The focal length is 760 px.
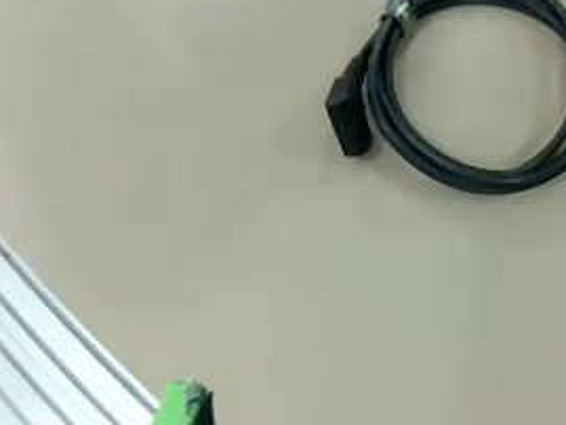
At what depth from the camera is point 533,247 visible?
41.9 centimetres

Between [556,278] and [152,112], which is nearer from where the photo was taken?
[556,278]

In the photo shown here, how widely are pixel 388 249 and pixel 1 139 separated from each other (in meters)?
0.280

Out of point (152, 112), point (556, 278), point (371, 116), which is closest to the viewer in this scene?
point (556, 278)

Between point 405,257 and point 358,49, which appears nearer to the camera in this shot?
point 405,257

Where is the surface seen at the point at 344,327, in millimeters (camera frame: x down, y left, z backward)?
(66, -34, -432)

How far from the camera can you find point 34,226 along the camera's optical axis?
489 mm

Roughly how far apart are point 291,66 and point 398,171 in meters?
0.098

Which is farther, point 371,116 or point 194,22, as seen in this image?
point 194,22

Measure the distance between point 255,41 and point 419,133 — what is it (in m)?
0.124

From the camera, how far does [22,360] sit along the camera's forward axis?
63.1 centimetres

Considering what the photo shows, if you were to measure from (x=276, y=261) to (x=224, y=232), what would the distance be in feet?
0.124

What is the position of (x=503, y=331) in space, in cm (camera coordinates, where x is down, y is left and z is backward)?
(6.7, -12.3, -41.2)

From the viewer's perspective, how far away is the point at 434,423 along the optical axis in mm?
409

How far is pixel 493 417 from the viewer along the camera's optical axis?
1.319ft

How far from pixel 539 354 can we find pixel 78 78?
1.141 feet

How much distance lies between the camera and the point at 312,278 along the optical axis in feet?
1.451

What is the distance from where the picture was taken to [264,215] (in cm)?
45.7

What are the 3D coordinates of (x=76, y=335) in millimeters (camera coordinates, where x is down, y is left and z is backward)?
(102, 176, -624)

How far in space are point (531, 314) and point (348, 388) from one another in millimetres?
112

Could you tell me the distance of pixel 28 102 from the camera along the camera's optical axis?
1.685ft

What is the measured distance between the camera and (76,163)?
1.618 feet

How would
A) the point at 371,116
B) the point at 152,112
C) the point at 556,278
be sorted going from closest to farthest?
1. the point at 556,278
2. the point at 371,116
3. the point at 152,112
